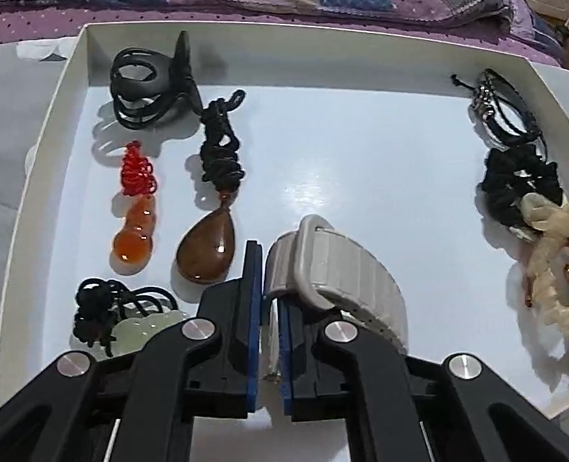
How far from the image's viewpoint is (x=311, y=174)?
0.211 meters

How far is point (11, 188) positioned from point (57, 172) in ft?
0.103

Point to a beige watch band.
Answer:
(337, 276)

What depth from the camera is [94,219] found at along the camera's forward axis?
6.92 inches

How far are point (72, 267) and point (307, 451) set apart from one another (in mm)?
127

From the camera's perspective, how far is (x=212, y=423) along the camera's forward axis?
14.3 cm

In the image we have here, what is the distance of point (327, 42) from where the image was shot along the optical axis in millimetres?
233

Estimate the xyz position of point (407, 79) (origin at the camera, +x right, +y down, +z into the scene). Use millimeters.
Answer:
(88, -104, 259)

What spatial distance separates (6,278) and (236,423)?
102 mm

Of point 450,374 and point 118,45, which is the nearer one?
point 450,374

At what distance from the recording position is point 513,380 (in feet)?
0.554

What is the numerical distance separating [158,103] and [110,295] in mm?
106

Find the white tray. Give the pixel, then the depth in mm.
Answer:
(42, 145), 153 mm

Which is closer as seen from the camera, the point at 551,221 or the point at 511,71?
the point at 551,221

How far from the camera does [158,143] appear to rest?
203 mm

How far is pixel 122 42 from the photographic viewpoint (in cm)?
20.7

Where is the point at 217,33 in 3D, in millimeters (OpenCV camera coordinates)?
(-40, -117, 215)

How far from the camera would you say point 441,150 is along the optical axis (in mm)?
237

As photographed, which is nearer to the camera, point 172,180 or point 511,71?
point 172,180
